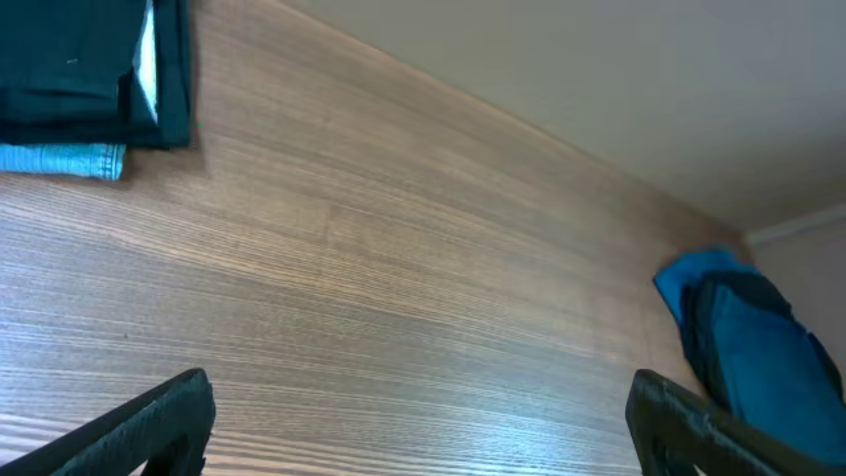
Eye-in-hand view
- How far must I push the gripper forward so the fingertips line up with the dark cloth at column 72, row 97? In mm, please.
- That'd be 222 mm.
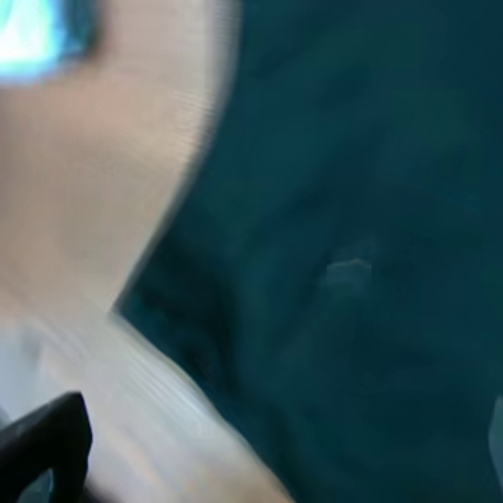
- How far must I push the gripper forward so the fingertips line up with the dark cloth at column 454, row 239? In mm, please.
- That'd be 95 mm.
